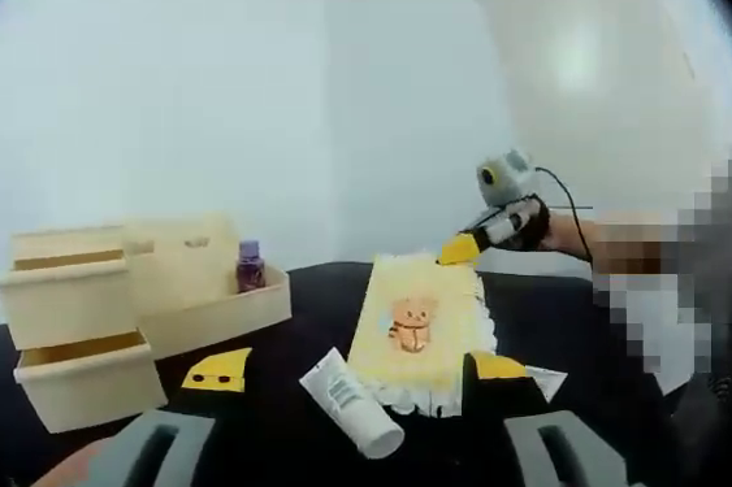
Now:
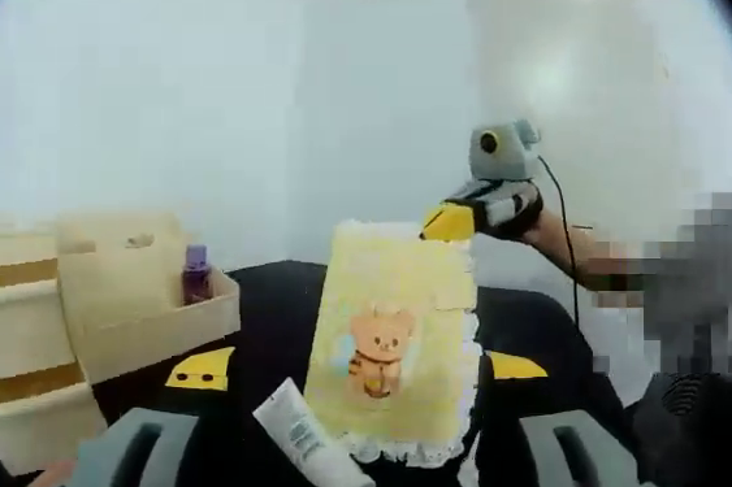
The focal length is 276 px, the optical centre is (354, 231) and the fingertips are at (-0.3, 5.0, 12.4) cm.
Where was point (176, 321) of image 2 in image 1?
[230, 307]
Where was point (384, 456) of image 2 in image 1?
[418, 410]
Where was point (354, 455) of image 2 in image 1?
[390, 406]
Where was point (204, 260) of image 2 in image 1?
[257, 254]
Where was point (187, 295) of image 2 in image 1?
[241, 285]
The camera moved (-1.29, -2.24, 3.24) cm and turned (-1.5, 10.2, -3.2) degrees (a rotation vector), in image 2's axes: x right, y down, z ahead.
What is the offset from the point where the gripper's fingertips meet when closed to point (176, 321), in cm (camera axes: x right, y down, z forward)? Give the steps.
Match in image 1: (230, 307)
Lens distortion: too large to triangulate
Depth ~ 23.3 cm
Right of the camera ~ -18.6 cm
Down from the camera ~ 9.4 cm
Offset = (right, down, depth) - fingertips = (-18.6, 9.4, 23.3) - (-0.3, 5.0, 12.4) = (-18.3, 4.4, 10.9) cm
Between the fingers? no
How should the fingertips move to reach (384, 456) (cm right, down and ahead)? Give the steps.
Match in image 1: (418, 410)
Lens distortion: too large to triangulate
Depth ~ 13.2 cm
Right of the camera ~ 1.9 cm
Down from the camera ~ 14.5 cm
Offset = (right, down, depth) - fingertips = (1.9, 14.5, 13.2) - (-0.3, 5.0, 12.4) = (2.2, 9.5, 0.8) cm
Between the fingers? no
